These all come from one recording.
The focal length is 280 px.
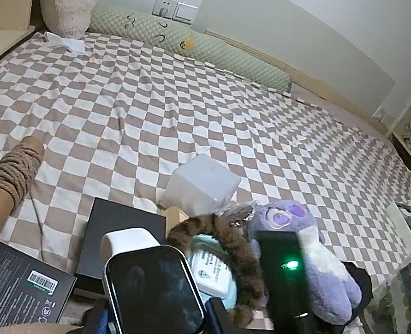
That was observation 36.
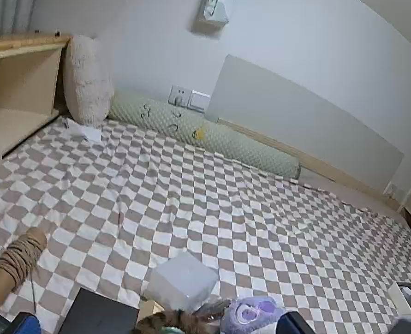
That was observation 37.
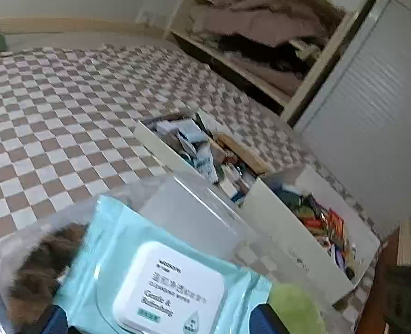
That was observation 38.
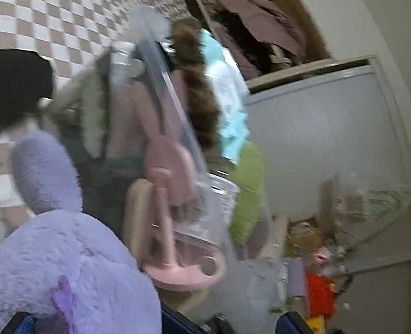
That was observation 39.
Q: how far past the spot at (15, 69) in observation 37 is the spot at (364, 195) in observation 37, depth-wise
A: ~68.0 cm.
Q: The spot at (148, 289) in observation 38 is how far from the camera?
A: ~16.6 cm.
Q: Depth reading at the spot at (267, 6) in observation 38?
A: ~114.8 cm.
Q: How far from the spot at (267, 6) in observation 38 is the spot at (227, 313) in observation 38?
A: ~132.5 cm.
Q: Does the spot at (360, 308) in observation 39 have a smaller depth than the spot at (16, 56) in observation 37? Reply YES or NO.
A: NO.
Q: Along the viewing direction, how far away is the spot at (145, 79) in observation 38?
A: ~98.0 cm.
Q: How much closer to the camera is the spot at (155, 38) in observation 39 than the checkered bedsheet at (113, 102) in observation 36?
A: 32.8 cm.
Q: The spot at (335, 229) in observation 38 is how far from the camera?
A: ~66.5 cm.
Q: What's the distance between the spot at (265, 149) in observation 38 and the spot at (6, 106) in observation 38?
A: ~79.4 cm.
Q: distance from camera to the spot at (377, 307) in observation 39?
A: ~118.3 cm.
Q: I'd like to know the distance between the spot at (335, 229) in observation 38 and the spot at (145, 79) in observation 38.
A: ~77.9 cm.
